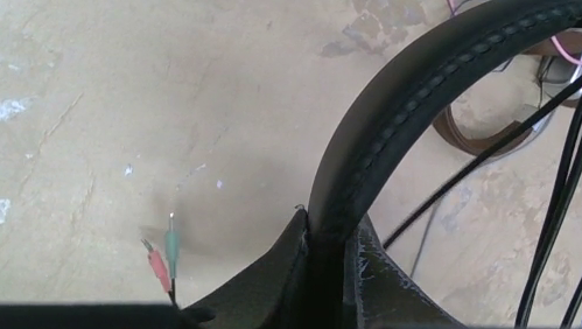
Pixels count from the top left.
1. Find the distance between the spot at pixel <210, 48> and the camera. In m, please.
0.397 meters
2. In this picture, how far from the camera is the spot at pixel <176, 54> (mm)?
389 millimeters
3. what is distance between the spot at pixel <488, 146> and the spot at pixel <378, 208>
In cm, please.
13.6 centimeters
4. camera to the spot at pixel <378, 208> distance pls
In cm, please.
50.7 centimeters
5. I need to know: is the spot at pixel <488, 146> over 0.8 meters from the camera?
no
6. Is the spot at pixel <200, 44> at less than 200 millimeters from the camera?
no
